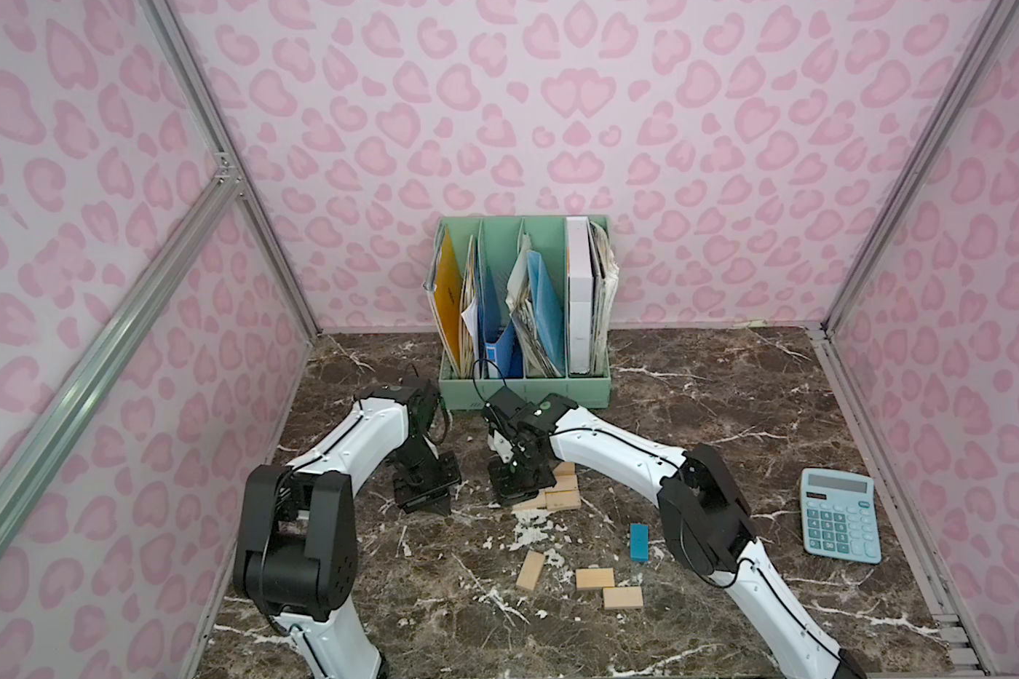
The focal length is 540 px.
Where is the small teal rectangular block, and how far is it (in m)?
(640, 535), 0.916 m
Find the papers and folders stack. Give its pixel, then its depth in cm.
(506, 308), 95.7 cm
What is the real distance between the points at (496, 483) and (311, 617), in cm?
38.1
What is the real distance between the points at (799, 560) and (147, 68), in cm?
124.2
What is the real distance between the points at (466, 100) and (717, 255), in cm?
57.9
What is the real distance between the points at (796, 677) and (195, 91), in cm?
117.9
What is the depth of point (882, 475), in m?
1.02
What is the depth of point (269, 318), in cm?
111.9
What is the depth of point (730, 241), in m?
1.11
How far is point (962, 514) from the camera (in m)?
0.90
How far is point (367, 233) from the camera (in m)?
1.09
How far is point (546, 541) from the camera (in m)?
0.92
